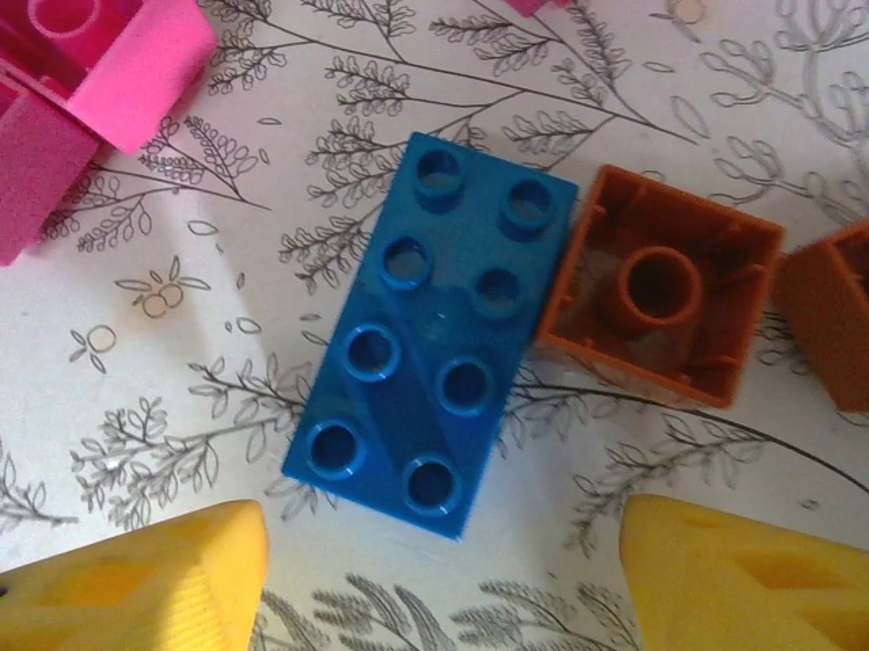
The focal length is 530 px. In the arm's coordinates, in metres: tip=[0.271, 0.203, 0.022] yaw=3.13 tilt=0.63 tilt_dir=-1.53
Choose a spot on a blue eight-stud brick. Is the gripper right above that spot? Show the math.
Blue eight-stud brick: at (428, 332)
Spot straight below the gripper: (445, 526)
Offset right in the image ≈ -0.002 m
Offset up in the image ≈ 0.033 m
Image right, in the arm's axes = (cos(yaw), sin(yaw)) = (cos(3.13), sin(3.13)) = (-1.000, 0.012)
Image up, in the arm's axes = (-sin(yaw), cos(yaw)) = (-0.012, -1.000)
Move = offset right × image right + offset up × image up = -0.002 × (-1.000, 0.012) + 0.033 × (-0.012, -1.000) = (0.002, -0.033) m
Target = tip + move = (0.271, 0.203) + (0.002, -0.033) = (0.273, 0.170) m
Length of the move = √(0.002² + (-0.033)²) = 0.033 m
Lined up (within 0.02 m)? 0.033 ≥ 0.02, so no
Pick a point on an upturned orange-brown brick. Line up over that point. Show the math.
Upturned orange-brown brick: at (661, 303)
Spot straight below the gripper: (445, 526)
Offset right in the image ≈ 0.041 m
Offset up in the image ≈ 0.039 m
Image right, in the arm's axes = (cos(yaw), sin(yaw)) = (cos(3.13), sin(3.13)) = (-1.000, 0.012)
Image up, in the arm's axes = (-sin(yaw), cos(yaw)) = (-0.012, -1.000)
Move = offset right × image right + offset up × image up = 0.041 × (-1.000, 0.012) + 0.039 × (-0.012, -1.000) = (-0.041, -0.039) m
Target = tip + move = (0.271, 0.203) + (-0.041, -0.039) = (0.230, 0.164) m
Length of the move = √((-0.041)² + (-0.039)²) = 0.057 m
Lined up to begin with (within 0.02 m)? 0.057 ≥ 0.02, so no
